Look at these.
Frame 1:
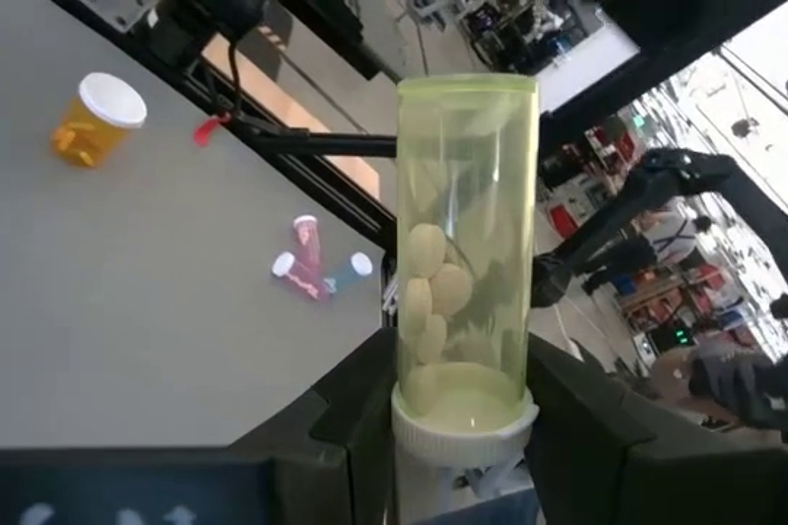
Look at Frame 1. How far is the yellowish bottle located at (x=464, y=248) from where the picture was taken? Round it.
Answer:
8 cm
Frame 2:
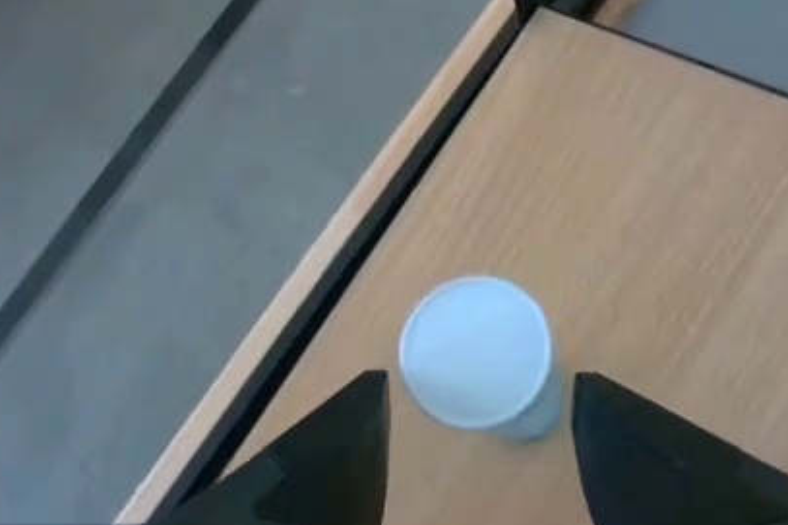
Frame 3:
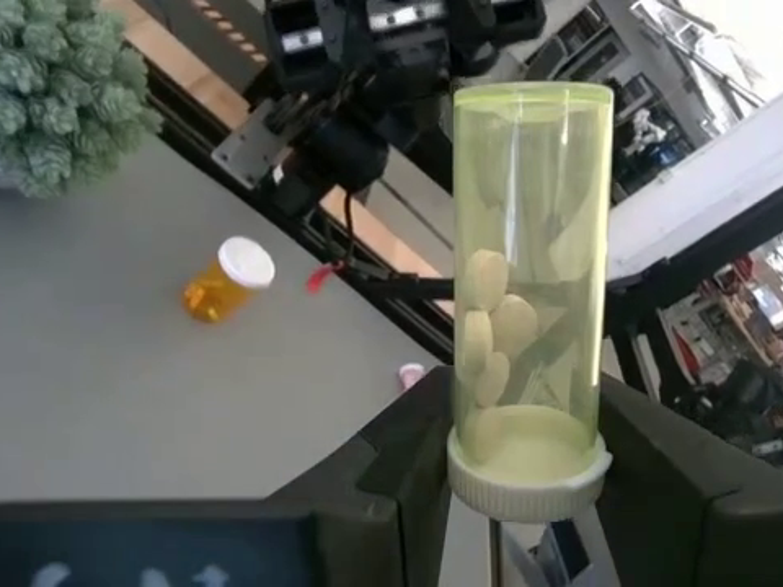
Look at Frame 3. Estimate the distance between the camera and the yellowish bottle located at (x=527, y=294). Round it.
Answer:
8 cm
